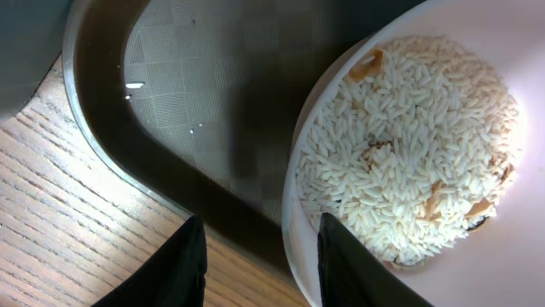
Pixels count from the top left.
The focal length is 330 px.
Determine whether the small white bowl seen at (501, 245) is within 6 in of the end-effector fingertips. Yes.
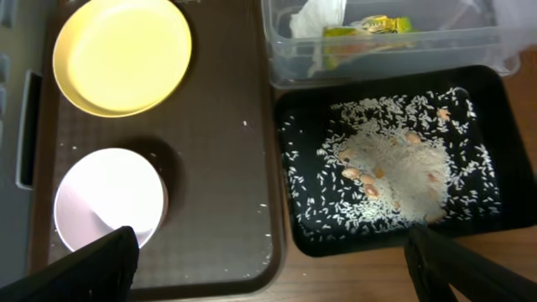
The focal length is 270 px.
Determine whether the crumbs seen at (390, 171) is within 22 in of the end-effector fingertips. Yes.
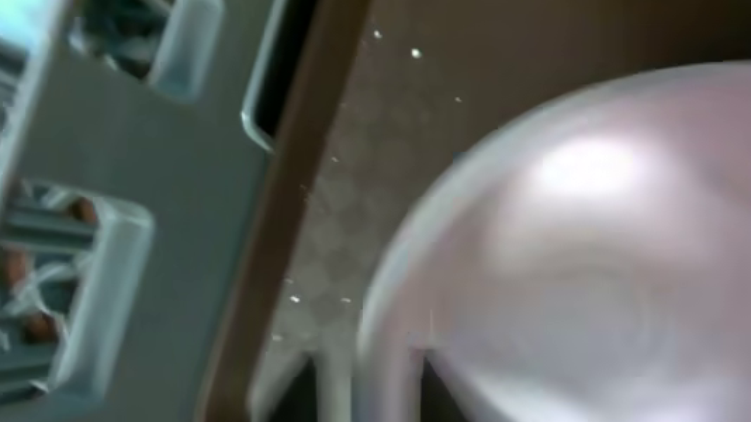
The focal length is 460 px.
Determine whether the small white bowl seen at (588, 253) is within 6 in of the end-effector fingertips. Yes.
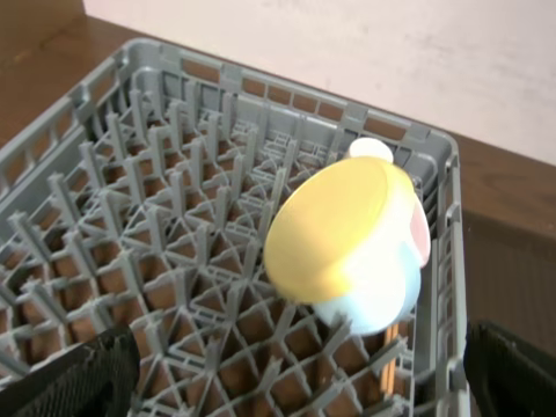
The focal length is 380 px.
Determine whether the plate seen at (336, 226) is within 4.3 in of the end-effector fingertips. No.
